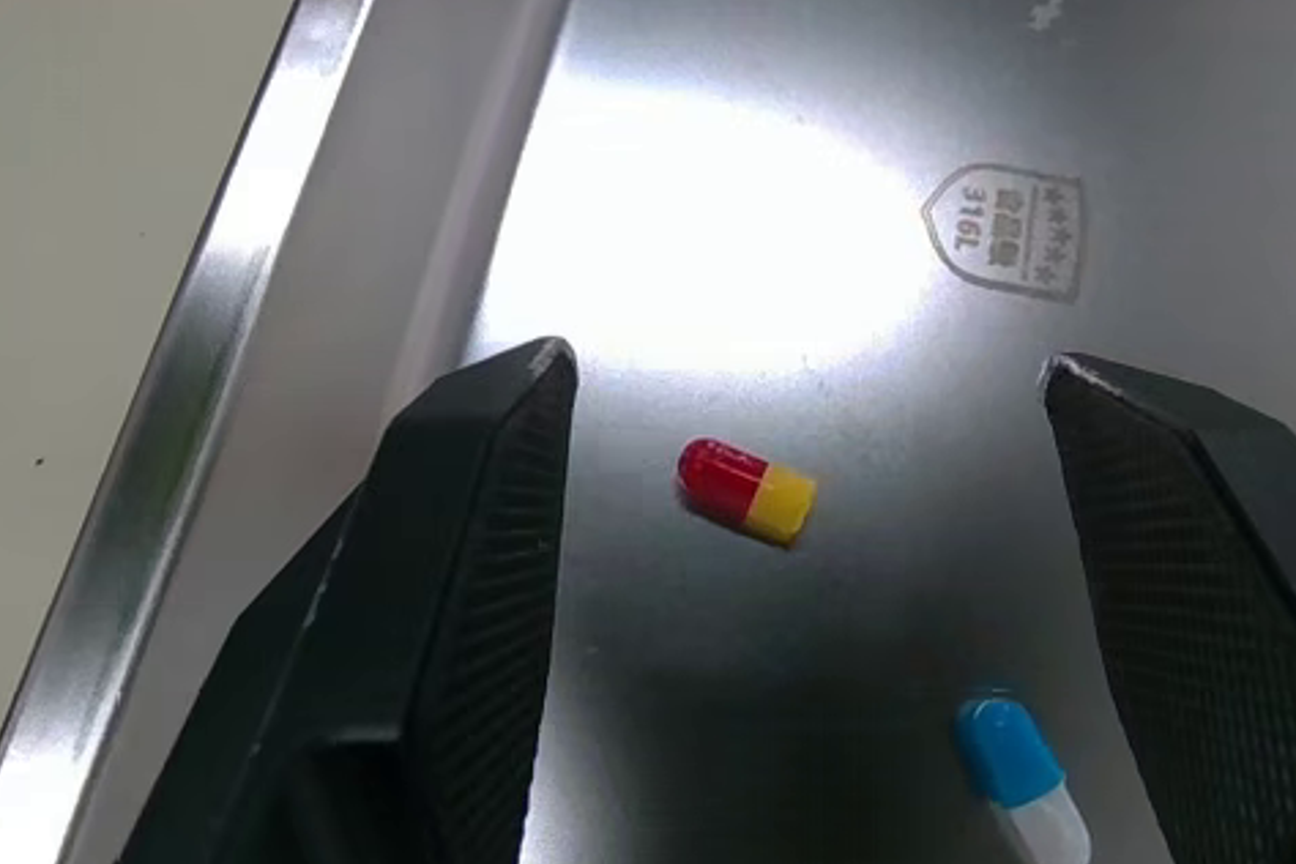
[request] In the actual world, the red-yellow capsule located at <747, 490> is how far from the blue-white capsule located at <1018, 791> (cm)? Tell me briefly.
[reply] About 4.8 cm, straight-line.
[request] Measure the red-yellow capsule located at <747, 490> for me, longest side. Use cm. Tell me briefly.
[reply] Maybe 1.8 cm.
